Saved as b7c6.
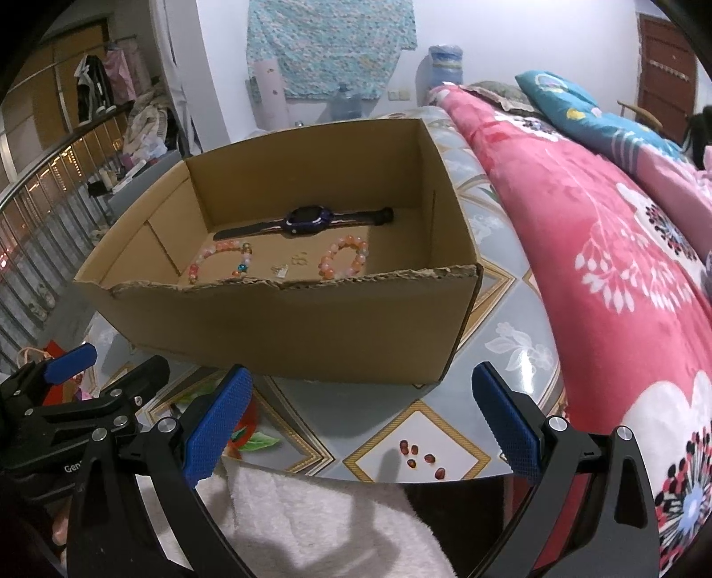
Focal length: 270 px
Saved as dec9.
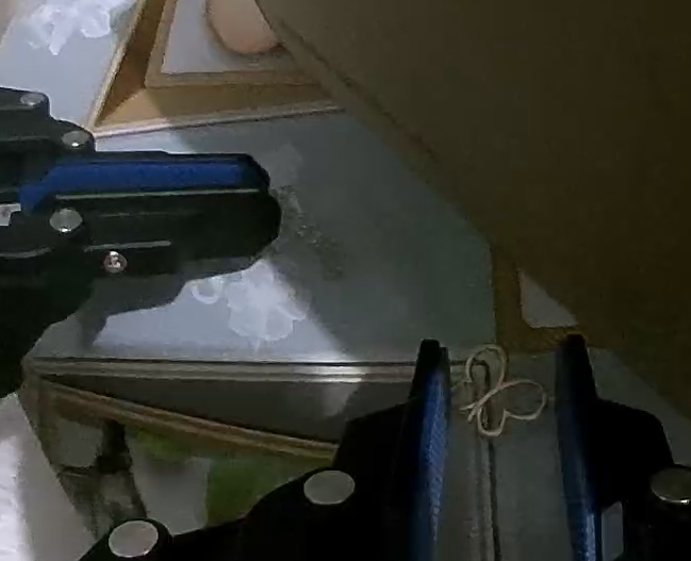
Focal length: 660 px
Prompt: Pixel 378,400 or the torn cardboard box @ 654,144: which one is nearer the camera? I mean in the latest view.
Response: the torn cardboard box @ 654,144

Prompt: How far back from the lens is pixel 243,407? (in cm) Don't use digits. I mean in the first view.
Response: ten centimetres

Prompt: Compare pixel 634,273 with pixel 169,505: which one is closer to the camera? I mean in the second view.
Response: pixel 634,273

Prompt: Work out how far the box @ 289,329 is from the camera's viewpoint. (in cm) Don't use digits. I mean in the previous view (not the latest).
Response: thirteen centimetres

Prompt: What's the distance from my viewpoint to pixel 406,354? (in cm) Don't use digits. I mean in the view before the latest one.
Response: fourteen centimetres

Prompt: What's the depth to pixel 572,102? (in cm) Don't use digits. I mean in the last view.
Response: seven centimetres

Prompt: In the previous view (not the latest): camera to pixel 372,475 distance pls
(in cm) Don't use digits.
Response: fourteen centimetres

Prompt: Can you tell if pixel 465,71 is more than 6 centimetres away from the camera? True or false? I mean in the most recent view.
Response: true

